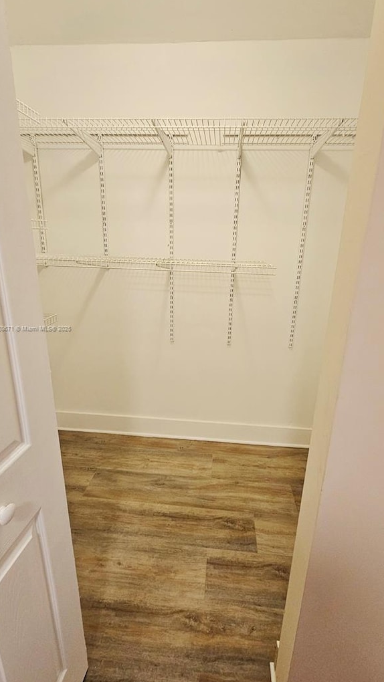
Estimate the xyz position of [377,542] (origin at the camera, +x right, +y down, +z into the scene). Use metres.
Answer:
(0.42, 0.45, 0.69)

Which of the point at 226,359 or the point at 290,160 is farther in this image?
the point at 226,359

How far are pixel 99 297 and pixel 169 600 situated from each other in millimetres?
1763

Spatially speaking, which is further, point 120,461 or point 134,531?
point 120,461

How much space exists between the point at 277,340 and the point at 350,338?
1.65 metres

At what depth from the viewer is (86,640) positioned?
4.07 feet

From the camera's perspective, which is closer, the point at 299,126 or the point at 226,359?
the point at 299,126

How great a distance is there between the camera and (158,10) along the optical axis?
4.83 ft

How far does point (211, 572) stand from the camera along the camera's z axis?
1481 mm

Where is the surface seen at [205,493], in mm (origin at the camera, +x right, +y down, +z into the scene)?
(82, 942, 1930)

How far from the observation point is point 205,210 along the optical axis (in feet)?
6.42

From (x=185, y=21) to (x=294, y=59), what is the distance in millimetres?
633

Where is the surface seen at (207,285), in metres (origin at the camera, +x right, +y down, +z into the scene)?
(0.11, -0.39, 2.11)

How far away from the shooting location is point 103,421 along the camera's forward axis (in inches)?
97.9

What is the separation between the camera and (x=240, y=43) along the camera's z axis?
1645mm

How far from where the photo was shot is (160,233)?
202 centimetres

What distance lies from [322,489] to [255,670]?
3.30 ft

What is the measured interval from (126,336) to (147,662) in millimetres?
1671

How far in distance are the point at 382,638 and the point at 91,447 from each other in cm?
198

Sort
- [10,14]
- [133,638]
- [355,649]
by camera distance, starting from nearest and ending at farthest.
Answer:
[355,649] → [133,638] → [10,14]

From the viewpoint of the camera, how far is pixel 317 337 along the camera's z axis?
2.15 m

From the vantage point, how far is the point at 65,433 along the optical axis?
250cm

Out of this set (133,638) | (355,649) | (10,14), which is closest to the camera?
(355,649)
